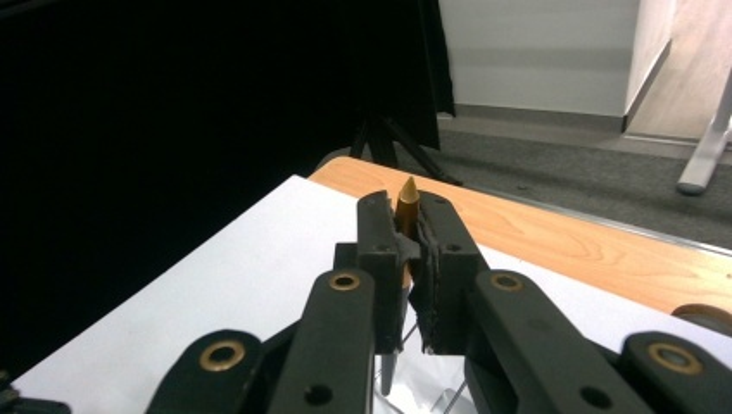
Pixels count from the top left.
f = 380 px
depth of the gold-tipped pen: 4 inches.
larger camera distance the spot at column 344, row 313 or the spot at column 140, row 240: The spot at column 140, row 240.
